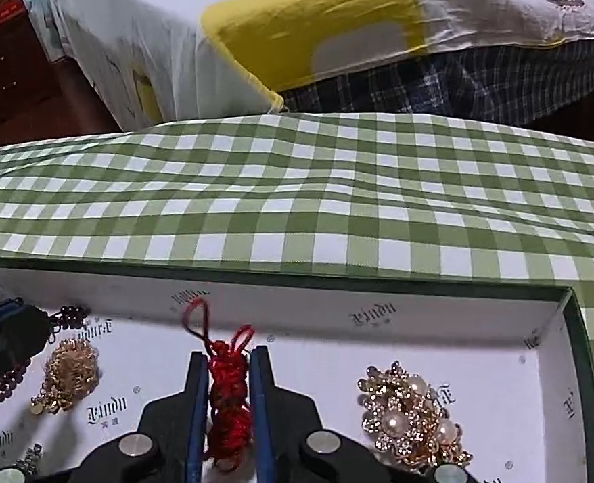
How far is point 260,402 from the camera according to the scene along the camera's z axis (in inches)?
3.46

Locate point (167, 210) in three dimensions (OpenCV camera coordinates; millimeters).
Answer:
(-70, -17, 218)

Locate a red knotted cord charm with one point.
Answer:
(229, 400)

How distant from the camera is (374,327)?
0.157 metres

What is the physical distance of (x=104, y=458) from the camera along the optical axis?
64 mm

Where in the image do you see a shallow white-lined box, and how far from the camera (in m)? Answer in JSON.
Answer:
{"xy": [572, 373], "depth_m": 0.118}

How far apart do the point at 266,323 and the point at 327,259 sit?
0.127 ft

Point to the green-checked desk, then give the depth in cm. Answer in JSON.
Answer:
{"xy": [376, 204], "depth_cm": 20.8}

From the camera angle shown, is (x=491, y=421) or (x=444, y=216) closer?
(x=491, y=421)

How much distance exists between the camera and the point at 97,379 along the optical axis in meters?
0.155

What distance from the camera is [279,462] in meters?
0.070

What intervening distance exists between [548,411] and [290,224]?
0.461 feet

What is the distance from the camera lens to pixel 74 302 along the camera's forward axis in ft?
0.575

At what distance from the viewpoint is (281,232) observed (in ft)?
0.629

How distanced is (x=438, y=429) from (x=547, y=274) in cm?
9.3

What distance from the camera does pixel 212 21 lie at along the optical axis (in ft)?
0.930

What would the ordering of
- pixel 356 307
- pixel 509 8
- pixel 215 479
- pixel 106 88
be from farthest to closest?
pixel 106 88, pixel 509 8, pixel 356 307, pixel 215 479

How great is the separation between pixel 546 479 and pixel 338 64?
33.9 centimetres

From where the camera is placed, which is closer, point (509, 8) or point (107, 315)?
point (107, 315)

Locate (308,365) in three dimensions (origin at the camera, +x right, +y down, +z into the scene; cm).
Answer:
(0.5, 4.8, 15.6)

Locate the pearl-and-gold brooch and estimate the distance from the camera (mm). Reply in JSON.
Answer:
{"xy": [413, 421], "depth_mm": 128}
